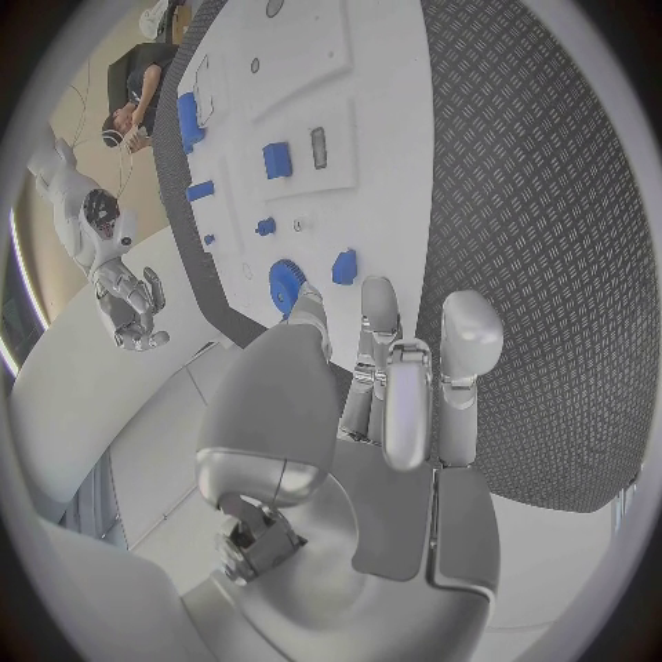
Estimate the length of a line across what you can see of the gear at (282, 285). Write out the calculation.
Physical span ≈ 4.7 cm
Endpoints: (274, 303), (294, 262)
Apparent span = sqrt((294 - 274)^2 + (303 - 262)^2) = 46 px
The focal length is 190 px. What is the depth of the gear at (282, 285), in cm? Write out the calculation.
Depth = focal length * physical span / apparent span = 190 * 4.7 / 46 = 19.4 cm
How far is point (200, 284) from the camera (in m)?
0.445
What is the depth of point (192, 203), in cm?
24.2
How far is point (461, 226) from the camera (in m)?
0.094
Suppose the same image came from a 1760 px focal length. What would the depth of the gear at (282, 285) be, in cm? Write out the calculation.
Depth = focal length * physical span / apparent span = 1760 * 4.7 / 46 = 179.8 cm
